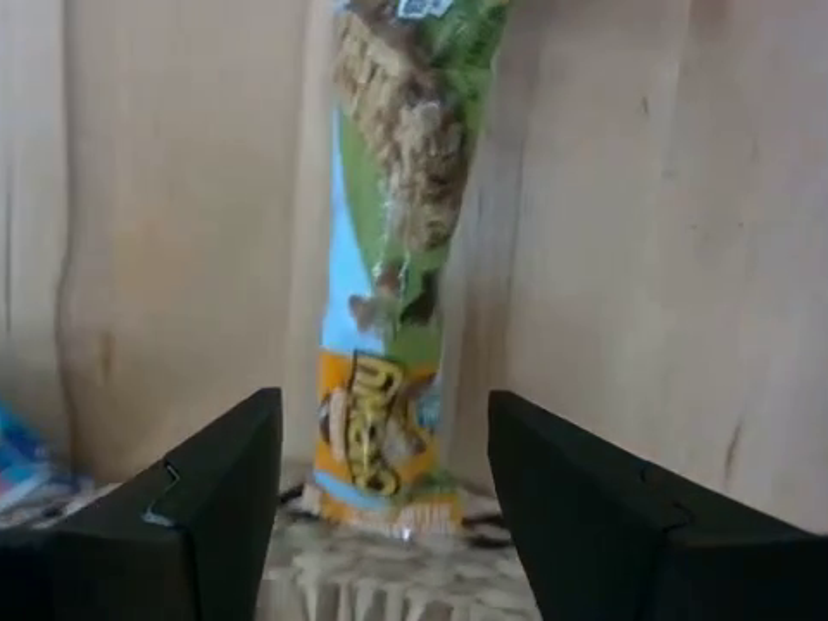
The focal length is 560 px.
For a straight-on approach to the granola bar at [390, 259], what lateral and vertical repositioning does the gripper need first? Round it.
right: 0 centimetres, then up: 3 centimetres
